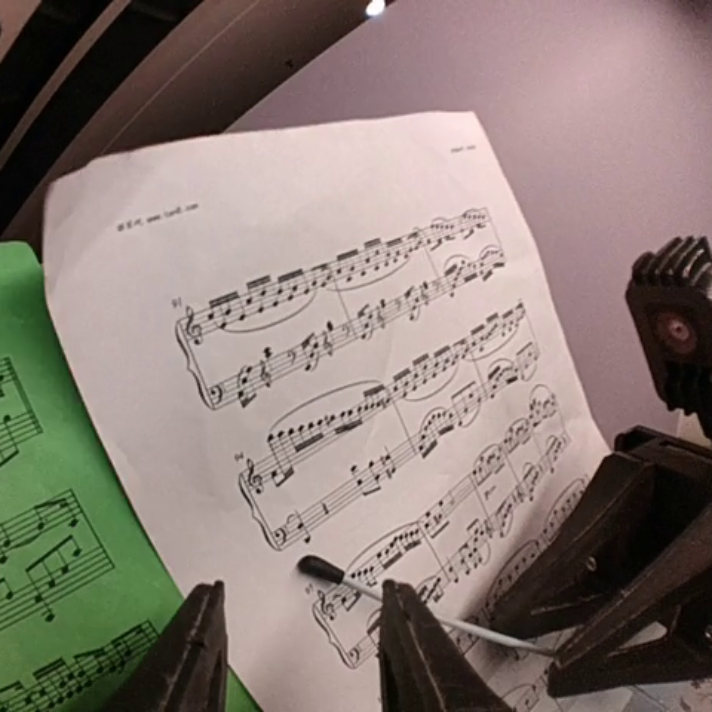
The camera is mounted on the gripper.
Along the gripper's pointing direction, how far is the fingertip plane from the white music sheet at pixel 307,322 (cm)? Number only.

9.0

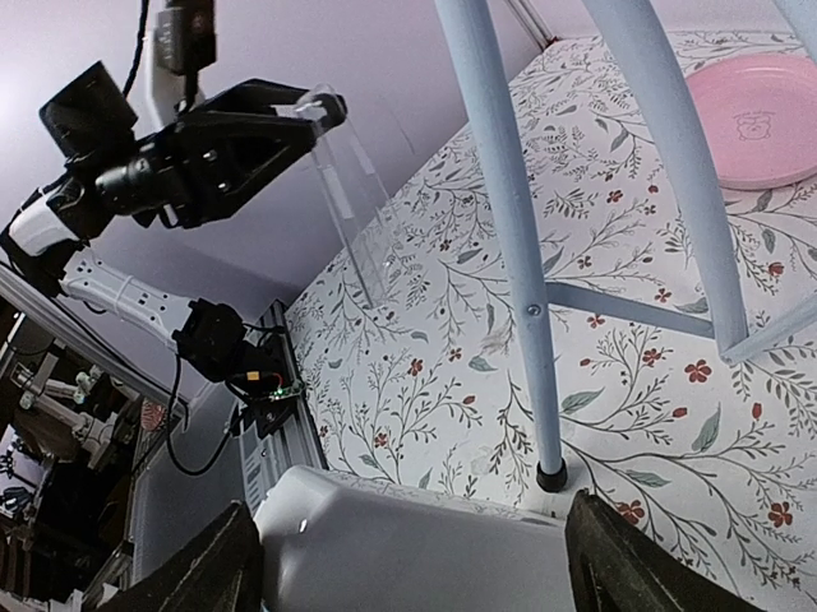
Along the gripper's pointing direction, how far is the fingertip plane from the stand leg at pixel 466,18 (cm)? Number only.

5.2

